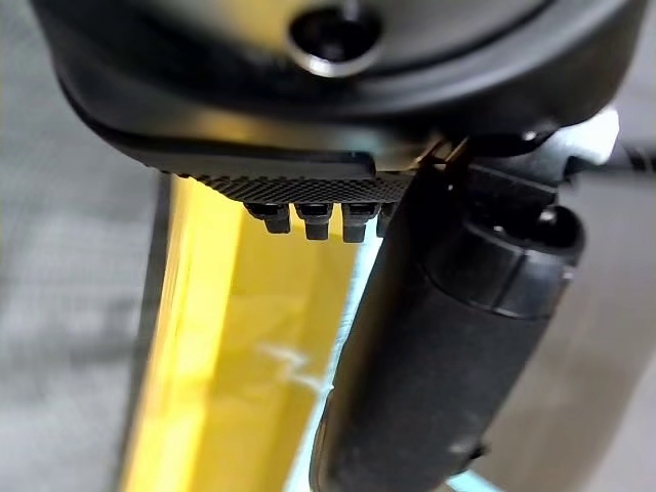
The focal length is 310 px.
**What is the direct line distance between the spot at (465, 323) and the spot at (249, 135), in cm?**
5.3 cm or so.

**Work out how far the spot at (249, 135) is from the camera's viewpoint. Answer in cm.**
It's 5.4 cm away.

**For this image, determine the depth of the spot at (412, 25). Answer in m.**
Estimated at 0.043 m.

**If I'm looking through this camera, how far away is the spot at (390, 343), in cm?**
Roughly 7.1 cm.

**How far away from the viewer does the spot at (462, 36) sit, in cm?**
I'd say 4.4 cm.

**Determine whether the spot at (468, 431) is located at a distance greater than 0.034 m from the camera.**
yes

